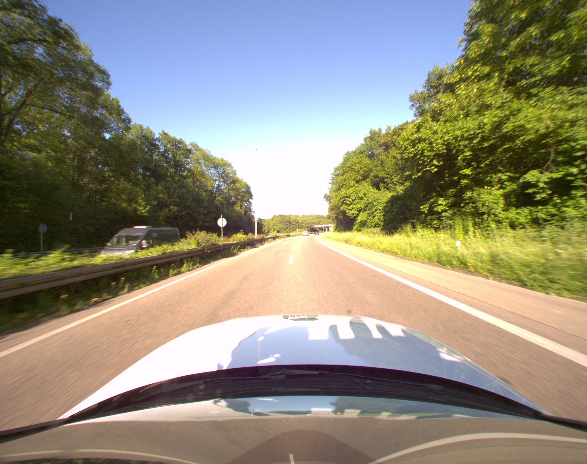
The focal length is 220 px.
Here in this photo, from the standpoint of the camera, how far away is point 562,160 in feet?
28.9

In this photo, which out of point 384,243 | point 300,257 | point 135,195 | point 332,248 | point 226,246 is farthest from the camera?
point 135,195

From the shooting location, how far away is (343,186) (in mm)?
41971

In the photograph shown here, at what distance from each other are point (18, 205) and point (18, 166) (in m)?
3.07

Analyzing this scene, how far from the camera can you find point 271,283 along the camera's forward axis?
6626 millimetres

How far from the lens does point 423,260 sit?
11.1 meters

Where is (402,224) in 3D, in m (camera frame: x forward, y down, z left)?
(22.22, -0.62, -10.66)

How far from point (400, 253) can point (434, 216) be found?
5.40 meters

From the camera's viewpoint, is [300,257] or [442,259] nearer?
[442,259]

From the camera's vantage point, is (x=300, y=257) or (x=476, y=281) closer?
(x=476, y=281)

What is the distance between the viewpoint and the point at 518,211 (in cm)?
1046

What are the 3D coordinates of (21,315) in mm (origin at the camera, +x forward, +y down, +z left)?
(3799, 1440, 4780)

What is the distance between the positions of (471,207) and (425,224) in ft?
12.9

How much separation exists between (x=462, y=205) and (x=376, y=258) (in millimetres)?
7743

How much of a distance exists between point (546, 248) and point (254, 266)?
991 cm

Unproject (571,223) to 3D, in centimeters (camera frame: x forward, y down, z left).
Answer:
(824, -28, -1025)

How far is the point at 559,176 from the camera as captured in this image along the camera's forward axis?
8.85 meters

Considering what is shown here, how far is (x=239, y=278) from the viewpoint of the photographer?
24.1ft

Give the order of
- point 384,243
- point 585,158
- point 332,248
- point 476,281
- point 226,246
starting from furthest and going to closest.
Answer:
1. point 332,248
2. point 384,243
3. point 226,246
4. point 585,158
5. point 476,281

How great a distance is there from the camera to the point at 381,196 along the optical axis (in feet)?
90.5

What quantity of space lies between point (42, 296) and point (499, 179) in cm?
1864

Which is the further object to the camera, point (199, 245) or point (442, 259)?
point (199, 245)

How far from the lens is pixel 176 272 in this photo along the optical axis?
8063 millimetres
